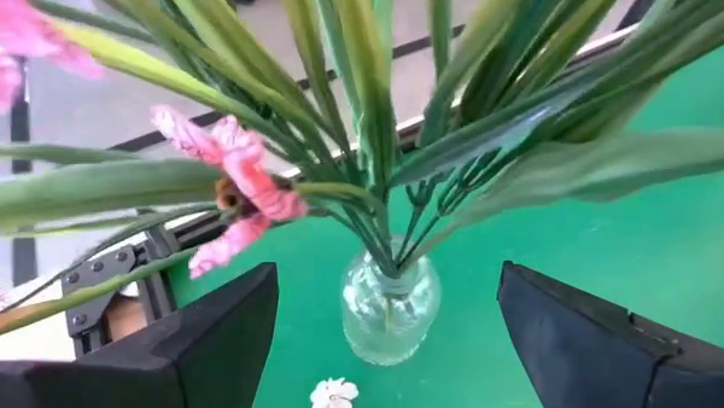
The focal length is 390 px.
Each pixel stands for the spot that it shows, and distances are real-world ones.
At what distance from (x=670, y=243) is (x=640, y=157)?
311 mm

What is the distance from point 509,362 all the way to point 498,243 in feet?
0.342

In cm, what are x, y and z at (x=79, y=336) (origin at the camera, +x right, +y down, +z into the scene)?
(-22.0, 10.3, 29.5)

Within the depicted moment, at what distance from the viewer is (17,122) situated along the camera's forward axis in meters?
1.634

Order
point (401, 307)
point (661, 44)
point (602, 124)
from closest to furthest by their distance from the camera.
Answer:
point (661, 44) < point (602, 124) < point (401, 307)

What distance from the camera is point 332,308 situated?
324 millimetres

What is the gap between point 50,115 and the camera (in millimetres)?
1654

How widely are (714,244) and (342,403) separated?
1.176ft

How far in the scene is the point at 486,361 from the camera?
30.1cm

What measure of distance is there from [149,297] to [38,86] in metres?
2.042

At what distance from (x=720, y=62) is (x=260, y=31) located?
72.79 inches

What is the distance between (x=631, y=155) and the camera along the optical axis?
0.120 meters

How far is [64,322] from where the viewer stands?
0.300m

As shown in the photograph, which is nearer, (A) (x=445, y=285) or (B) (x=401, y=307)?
(B) (x=401, y=307)

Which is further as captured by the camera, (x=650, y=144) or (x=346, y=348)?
(x=346, y=348)

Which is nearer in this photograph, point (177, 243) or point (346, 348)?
point (346, 348)

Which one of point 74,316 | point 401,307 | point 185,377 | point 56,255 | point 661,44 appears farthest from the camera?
point 56,255

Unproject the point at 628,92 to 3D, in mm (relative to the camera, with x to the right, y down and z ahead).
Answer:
(80, -33, 118)

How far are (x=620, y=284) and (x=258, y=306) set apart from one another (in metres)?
0.350

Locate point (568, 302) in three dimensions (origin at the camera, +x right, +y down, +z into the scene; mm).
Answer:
(42, 20, 79)

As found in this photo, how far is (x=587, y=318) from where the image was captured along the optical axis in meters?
0.072

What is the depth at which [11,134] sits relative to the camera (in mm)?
1596

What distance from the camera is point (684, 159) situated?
11.5 centimetres
